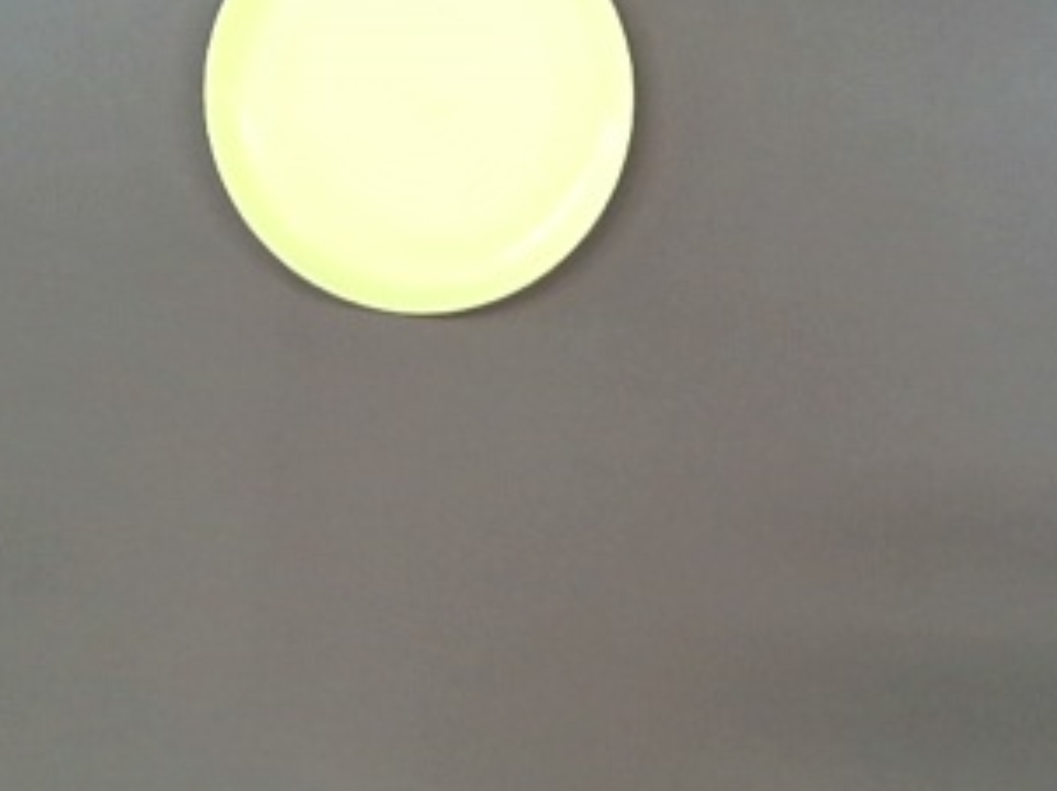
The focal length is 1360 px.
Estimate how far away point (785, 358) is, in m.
0.62
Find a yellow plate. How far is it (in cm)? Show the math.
Location: (418, 78)
Edge pixels: (208, 96), (631, 96)
Span in the image = 631 − 208 = 423 px
Real span ≈ 18.5 cm
Distance = focal length × real span ÷ span in the image = 1360 × 18.5 ÷ 423 = 59.5 cm
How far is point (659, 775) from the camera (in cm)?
66.2
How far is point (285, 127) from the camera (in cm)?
60.0
